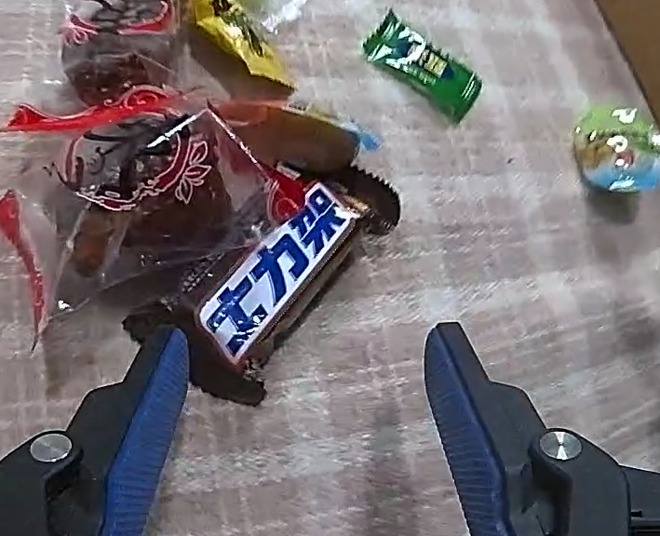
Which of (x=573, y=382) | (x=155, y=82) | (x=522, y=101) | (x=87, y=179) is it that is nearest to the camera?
(x=87, y=179)

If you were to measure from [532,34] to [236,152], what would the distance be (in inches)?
6.68

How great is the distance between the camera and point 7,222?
139mm

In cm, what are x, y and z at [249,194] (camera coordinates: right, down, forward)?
(-2.1, -1.9, 14.3)

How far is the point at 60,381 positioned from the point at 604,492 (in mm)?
126

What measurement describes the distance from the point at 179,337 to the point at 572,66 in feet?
0.707

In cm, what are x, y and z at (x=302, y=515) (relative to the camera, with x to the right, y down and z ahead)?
(-0.7, 6.8, 14.6)

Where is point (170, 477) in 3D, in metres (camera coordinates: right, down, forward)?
(-0.040, 0.056, 0.138)

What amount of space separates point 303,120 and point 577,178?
127mm

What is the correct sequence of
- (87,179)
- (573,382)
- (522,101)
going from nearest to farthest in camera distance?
(87,179), (573,382), (522,101)

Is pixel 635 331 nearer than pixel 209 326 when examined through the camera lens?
No

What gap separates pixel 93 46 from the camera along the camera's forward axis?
140 mm

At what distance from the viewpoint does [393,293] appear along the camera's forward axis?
0.575 ft

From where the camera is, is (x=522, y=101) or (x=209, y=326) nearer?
(x=209, y=326)

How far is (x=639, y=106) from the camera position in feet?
0.811

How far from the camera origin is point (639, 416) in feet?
0.624

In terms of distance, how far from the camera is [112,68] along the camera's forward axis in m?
0.140

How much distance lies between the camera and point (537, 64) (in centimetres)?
22.9

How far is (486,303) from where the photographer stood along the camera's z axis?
7.27 inches

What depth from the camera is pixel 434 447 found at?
0.164 m

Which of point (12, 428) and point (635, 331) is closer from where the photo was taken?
point (12, 428)

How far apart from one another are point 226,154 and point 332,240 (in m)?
0.037

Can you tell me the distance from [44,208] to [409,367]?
111 millimetres
